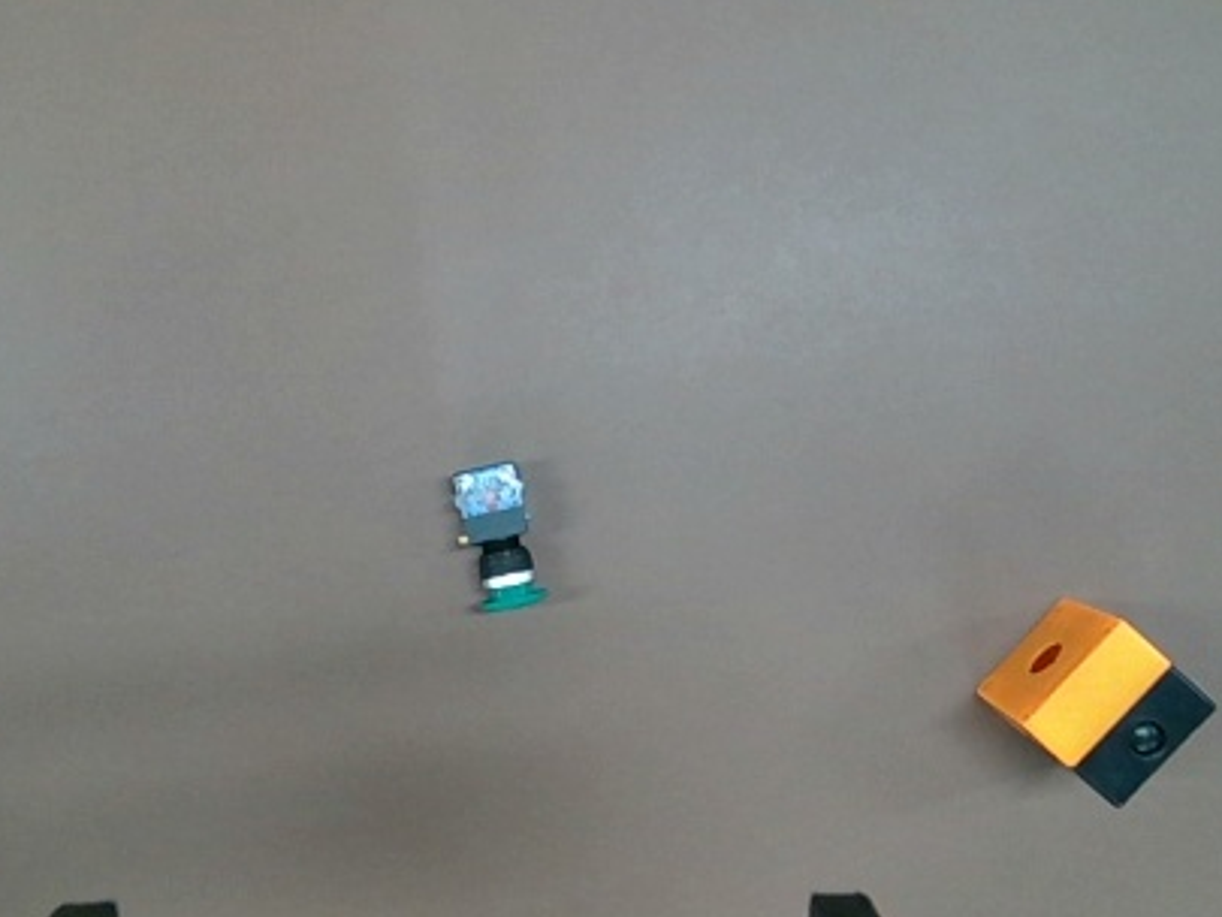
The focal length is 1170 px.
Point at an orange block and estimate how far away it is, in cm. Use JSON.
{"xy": [1084, 668], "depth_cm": 56.8}
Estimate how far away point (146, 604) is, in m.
0.663
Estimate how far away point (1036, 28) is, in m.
0.622
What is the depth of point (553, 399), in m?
0.647
